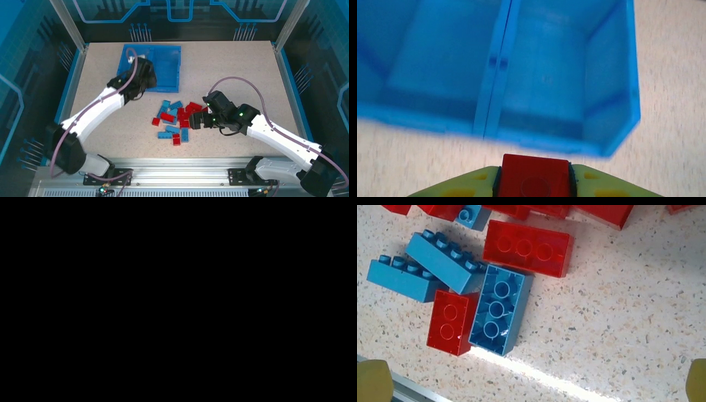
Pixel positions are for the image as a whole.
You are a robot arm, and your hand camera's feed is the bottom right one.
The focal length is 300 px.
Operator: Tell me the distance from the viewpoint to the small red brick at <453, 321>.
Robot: 9.4 inches
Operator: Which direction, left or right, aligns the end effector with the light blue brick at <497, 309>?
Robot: Left
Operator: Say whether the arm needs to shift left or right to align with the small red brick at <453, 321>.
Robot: Left
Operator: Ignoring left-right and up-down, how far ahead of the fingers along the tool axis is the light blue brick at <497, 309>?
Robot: 4.9 inches
